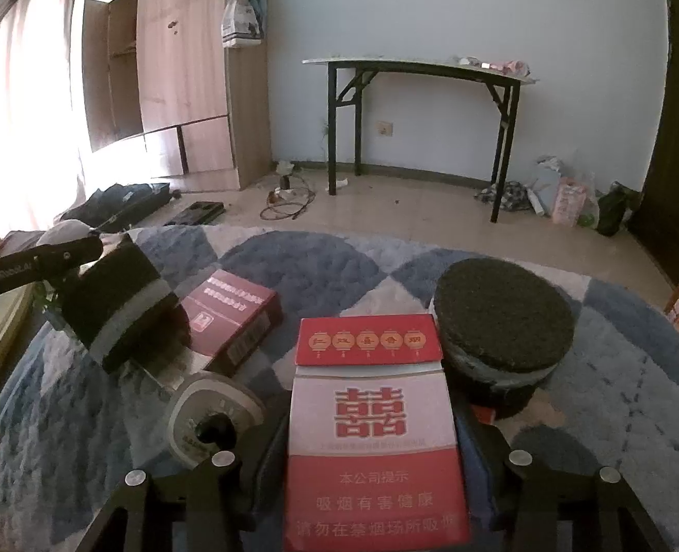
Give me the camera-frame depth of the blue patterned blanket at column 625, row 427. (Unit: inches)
4.5 in.

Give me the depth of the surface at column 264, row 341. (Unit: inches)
7.9 in.

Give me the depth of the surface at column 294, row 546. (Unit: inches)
2.8 in.

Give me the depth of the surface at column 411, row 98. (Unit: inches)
61.6 in.

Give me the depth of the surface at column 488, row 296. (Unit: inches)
5.5 in.

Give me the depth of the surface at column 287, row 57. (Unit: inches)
62.3 in.

